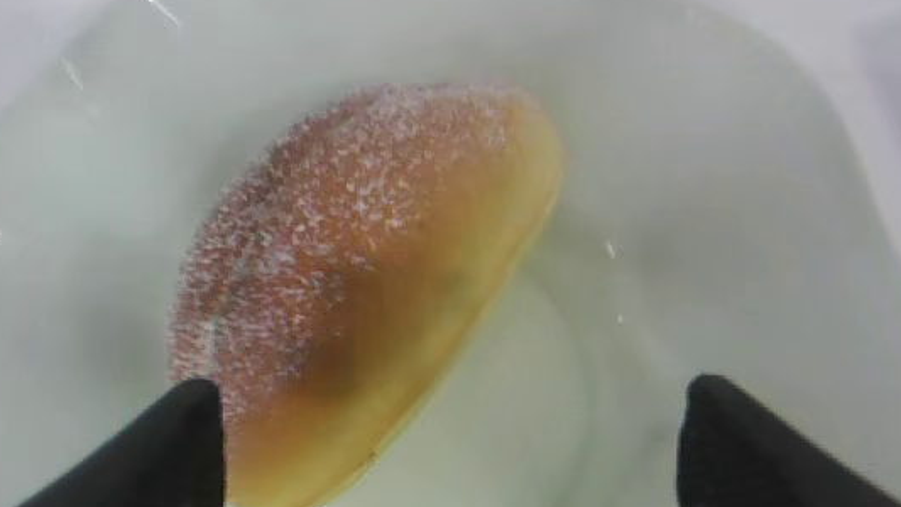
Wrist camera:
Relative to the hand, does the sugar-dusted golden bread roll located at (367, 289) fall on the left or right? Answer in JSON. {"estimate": "left"}
